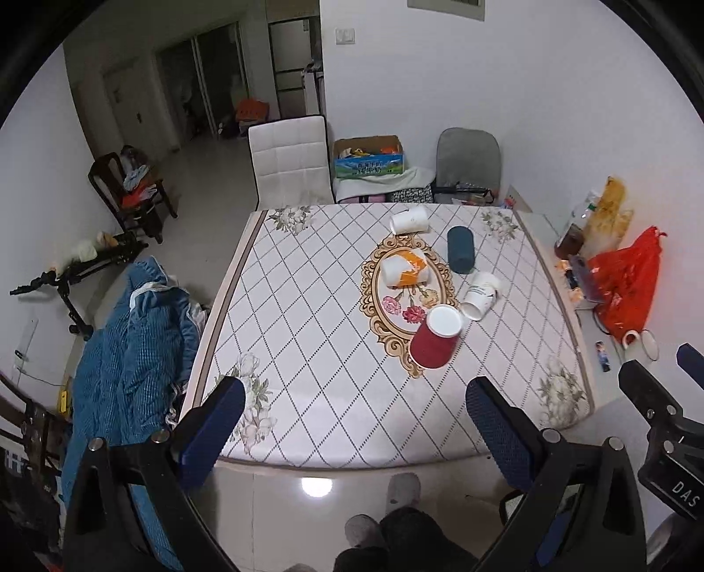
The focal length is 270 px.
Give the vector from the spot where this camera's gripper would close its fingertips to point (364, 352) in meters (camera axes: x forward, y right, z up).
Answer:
(0.382, 0.020, -0.070)

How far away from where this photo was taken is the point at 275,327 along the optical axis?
21.67 inches

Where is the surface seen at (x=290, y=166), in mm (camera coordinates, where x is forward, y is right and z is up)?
(1276, -335, 692)

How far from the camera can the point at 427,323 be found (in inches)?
16.84

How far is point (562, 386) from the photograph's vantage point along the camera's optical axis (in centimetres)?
43.3

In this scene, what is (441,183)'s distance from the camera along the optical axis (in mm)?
1385

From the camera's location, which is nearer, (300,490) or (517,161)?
(300,490)

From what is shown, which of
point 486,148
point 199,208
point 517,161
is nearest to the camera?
point 517,161

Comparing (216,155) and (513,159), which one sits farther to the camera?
(216,155)

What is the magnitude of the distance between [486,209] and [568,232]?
0.970ft

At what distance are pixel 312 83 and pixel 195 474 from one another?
10.016ft

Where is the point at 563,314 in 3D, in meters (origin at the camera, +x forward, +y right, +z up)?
(0.540, 0.540, -0.043)

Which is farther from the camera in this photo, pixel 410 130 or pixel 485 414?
pixel 410 130

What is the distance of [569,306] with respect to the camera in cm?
54.8

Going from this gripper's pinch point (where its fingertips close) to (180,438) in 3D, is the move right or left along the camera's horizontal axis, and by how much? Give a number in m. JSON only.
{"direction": "left", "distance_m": 0.059}

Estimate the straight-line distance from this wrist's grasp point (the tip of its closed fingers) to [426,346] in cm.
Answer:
34.6

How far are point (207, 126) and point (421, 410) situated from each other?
18.064ft

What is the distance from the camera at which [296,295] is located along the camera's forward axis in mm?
598

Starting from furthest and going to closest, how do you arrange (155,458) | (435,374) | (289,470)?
(435,374) → (289,470) → (155,458)

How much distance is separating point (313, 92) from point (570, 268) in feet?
9.227

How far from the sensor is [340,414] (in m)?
0.440

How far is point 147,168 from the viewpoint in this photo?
1619mm

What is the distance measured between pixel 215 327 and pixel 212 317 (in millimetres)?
32

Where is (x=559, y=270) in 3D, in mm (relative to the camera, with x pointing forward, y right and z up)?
(604, 585, 80)

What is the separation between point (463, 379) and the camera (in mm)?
467

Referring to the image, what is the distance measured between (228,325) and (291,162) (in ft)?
3.444

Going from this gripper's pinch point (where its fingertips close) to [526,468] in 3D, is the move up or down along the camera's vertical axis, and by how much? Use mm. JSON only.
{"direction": "down", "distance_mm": 22}
